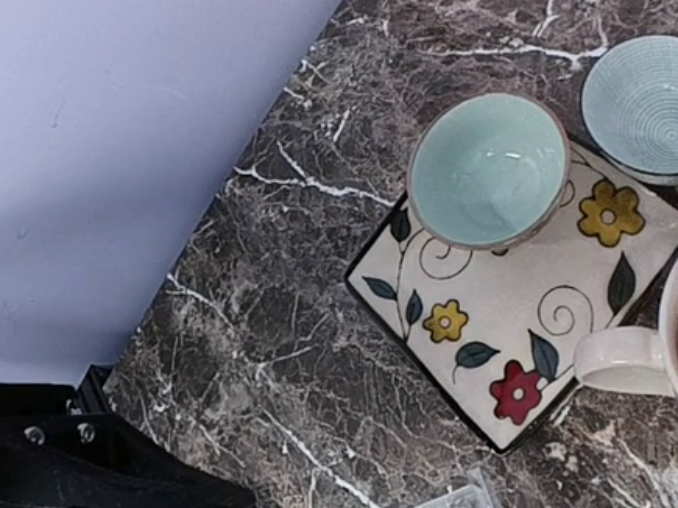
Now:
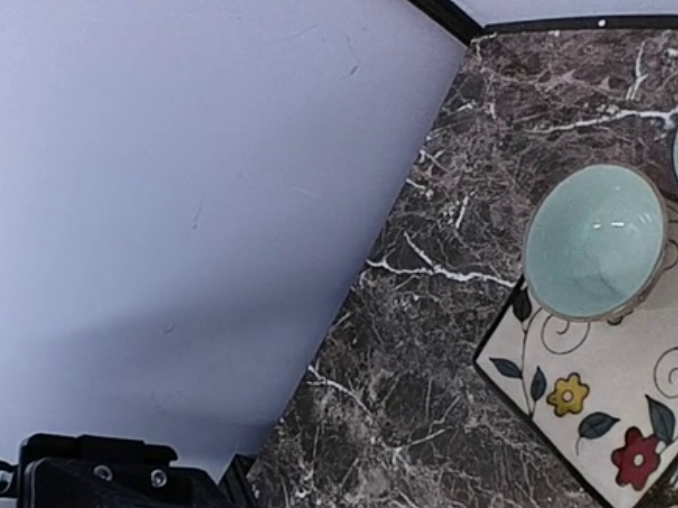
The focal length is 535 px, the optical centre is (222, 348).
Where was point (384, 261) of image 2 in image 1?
[253, 169]
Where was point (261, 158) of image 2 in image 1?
[131, 55]
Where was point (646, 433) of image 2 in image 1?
[527, 368]
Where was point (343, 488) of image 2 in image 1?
[204, 403]
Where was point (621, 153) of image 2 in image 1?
[520, 86]
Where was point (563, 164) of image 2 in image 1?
[456, 89]
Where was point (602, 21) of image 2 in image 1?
out of view
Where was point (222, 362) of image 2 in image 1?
[77, 268]
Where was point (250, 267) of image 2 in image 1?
[110, 169]
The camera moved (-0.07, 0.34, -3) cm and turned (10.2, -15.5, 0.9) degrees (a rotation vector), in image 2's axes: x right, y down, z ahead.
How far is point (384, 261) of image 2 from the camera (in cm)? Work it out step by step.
In image 1: (253, 169)
Lens distortion: too large to triangulate
Estimated depth ≈ 63.7 cm
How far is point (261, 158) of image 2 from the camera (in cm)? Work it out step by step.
In image 1: (131, 55)
Lens distortion: too large to triangulate
Estimated depth ≈ 64.2 cm
